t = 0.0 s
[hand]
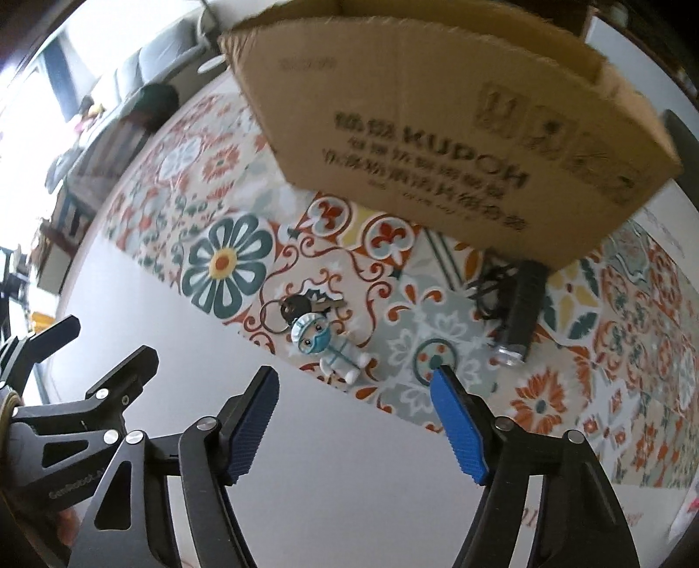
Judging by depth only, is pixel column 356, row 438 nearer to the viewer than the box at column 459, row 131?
Nope.
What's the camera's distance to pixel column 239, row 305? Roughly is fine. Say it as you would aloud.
Nineteen centimetres.
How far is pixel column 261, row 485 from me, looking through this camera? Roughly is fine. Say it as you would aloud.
Sixteen centimetres.
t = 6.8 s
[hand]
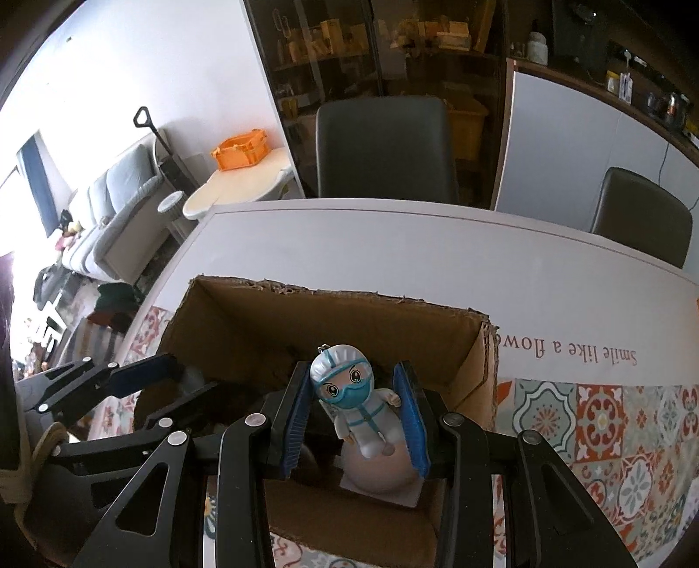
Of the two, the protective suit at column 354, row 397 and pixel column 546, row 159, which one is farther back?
Pixel column 546, row 159.
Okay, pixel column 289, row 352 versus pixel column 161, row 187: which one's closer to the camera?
Pixel column 289, row 352.
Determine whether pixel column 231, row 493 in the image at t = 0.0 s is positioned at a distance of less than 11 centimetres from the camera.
Nope.
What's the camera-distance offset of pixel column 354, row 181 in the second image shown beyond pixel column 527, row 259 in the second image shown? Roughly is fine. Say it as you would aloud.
Thirty-eight centimetres.
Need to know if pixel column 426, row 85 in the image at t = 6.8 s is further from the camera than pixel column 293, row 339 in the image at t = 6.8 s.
Yep.
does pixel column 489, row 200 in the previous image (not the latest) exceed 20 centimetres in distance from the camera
Nope.
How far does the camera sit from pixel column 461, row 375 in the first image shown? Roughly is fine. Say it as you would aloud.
Sixteen centimetres.
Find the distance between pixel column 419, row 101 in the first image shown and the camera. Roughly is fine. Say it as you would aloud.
Nine centimetres.
